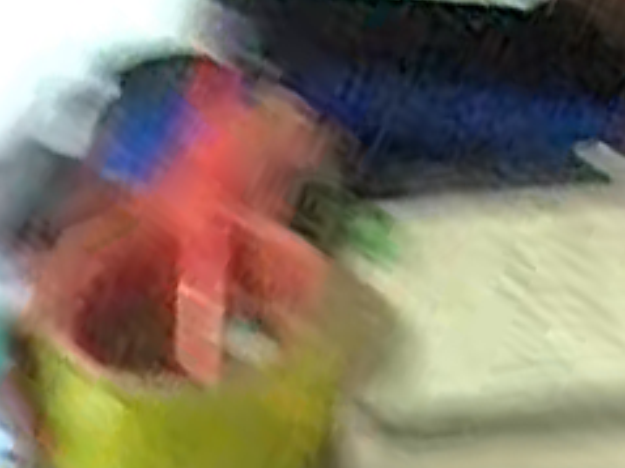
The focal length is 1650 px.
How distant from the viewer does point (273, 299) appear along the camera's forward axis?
52.3 centimetres

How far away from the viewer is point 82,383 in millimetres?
475

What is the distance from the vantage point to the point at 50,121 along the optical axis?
27.26 inches

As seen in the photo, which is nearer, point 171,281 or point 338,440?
point 338,440

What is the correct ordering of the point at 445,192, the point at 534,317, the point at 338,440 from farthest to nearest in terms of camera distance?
the point at 445,192, the point at 534,317, the point at 338,440

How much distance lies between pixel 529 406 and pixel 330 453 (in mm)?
63

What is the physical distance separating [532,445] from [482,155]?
16.8 cm

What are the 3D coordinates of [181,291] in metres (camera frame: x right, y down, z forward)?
(-0.043, 0.019, 0.548)

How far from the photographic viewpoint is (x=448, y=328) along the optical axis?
1.764ft

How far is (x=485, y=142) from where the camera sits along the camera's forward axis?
2.059 feet

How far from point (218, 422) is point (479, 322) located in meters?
0.10

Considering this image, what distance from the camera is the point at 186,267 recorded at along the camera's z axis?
0.55 meters

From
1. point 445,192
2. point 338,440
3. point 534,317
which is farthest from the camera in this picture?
point 445,192

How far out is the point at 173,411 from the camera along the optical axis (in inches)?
19.05

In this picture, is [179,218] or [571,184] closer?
[179,218]

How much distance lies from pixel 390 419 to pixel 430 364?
3.5 cm

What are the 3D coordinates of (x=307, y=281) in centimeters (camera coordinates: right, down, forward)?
(-0.2, 1.5, 51.3)

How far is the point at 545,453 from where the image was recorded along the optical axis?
1.582 feet

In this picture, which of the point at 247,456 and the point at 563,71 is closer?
the point at 247,456

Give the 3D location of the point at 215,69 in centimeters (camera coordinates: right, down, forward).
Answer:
(-3.3, -5.7, 57.9)

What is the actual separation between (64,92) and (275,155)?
0.17 meters

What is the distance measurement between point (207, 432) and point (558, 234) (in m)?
0.16

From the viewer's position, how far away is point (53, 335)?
1.581 ft
